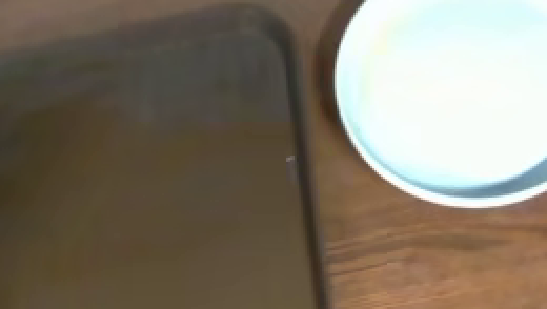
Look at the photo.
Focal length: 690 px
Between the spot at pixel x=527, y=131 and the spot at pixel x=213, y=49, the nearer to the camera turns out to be the spot at pixel x=527, y=131.
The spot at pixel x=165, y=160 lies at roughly 52.9 cm from the camera.
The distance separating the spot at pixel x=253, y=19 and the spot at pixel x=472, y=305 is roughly 27.9 cm.
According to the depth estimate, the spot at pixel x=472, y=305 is 45.3 cm from the camera.
